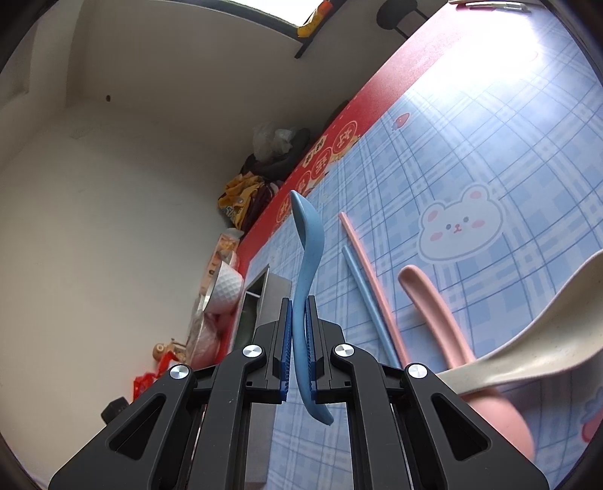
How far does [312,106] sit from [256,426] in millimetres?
1285

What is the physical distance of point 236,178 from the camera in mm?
1082

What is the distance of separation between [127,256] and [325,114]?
117.8 cm

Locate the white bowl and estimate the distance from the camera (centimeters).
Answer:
(226, 286), 54.3 centimeters

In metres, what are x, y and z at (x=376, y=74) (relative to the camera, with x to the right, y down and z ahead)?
(0.162, -0.361, 0.358)

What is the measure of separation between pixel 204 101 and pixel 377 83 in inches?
45.53

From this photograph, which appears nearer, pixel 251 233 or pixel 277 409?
pixel 277 409

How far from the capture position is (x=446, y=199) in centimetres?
13.8

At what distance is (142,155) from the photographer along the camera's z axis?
1.034 meters

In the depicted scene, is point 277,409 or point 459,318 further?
point 277,409

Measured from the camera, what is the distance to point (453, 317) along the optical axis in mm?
104

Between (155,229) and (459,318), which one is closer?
(459,318)

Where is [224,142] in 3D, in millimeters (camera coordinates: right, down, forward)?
(-459, -676, 1292)

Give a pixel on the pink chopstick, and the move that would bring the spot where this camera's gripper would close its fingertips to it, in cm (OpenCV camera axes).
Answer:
[371, 279], offset (5.6, -1.4, 4.6)

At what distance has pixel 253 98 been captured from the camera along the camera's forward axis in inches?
41.54

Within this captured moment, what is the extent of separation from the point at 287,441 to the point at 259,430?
0.037 m

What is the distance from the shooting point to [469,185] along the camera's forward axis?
121 mm

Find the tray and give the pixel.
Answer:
(277,292)

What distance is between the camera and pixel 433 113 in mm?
174

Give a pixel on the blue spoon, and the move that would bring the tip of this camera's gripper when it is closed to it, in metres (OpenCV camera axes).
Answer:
[307,241], offset (0.004, -0.042, 0.001)

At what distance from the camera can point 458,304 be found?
4.09 inches
